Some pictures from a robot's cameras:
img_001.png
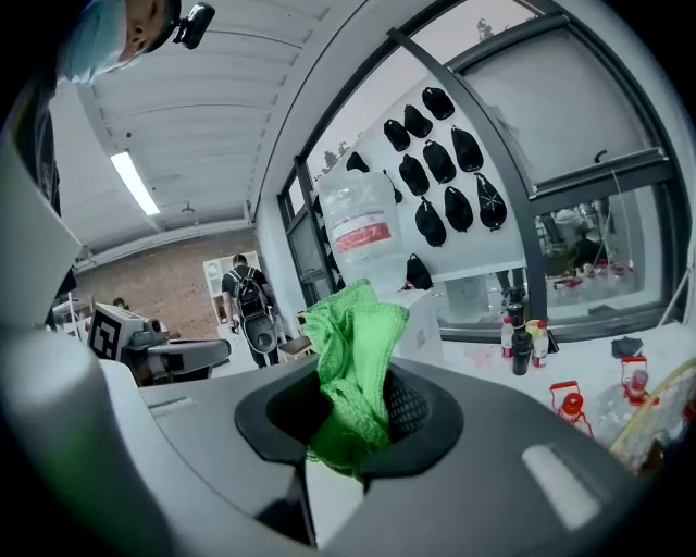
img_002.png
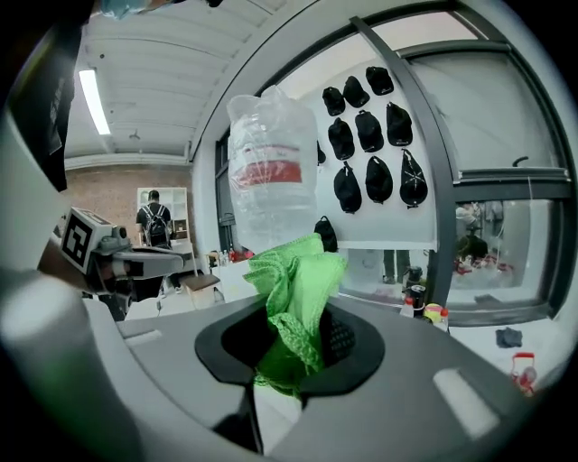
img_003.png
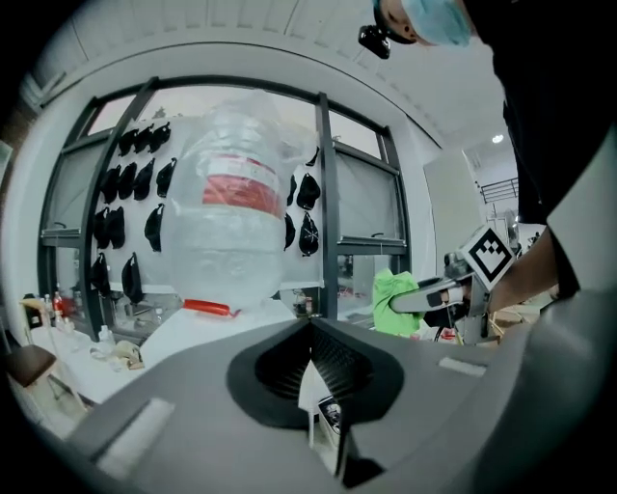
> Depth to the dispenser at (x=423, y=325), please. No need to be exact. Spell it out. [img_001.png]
Fifty-three centimetres
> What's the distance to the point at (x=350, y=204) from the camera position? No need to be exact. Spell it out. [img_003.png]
One hundred six centimetres
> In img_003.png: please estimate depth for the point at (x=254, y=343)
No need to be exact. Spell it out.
Seven centimetres
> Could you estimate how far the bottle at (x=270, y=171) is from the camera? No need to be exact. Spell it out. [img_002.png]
Thirty-one centimetres
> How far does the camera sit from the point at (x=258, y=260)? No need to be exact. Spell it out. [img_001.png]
Two hundred ninety-six centimetres
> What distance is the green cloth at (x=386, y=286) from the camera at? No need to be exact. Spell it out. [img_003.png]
Twenty centimetres
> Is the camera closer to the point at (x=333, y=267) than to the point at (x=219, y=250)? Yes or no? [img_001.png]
Yes
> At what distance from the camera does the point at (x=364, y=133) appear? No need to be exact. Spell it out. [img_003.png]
One hundred thirty-three centimetres
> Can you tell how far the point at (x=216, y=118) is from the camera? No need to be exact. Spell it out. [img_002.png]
One hundred fifty-eight centimetres
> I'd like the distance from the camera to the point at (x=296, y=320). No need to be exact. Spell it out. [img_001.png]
Two hundred nine centimetres
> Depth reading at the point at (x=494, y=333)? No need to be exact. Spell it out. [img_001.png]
Seventy-one centimetres
